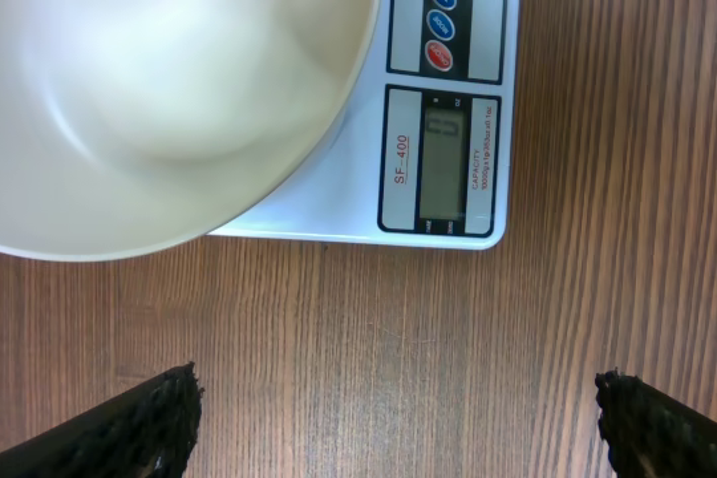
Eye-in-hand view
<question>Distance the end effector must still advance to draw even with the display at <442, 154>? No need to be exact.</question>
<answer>13 cm</answer>
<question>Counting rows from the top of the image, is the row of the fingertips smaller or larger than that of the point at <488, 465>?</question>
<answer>smaller</answer>
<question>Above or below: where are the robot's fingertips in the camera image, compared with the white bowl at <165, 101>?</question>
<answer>below</answer>
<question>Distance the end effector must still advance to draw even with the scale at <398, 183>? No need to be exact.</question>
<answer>12 cm</answer>
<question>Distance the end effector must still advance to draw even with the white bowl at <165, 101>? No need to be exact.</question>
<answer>11 cm</answer>
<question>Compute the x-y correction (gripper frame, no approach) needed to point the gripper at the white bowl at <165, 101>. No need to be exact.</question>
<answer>10 cm to the left, 5 cm up</answer>
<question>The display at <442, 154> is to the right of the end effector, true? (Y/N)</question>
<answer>Y</answer>
